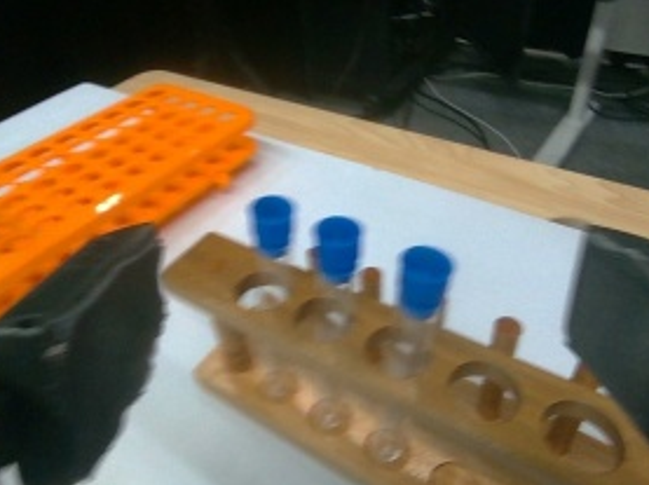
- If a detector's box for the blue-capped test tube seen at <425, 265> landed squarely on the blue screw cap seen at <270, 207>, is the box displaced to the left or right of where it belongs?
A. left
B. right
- A.
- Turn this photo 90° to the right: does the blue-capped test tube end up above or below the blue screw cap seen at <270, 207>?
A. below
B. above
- A.
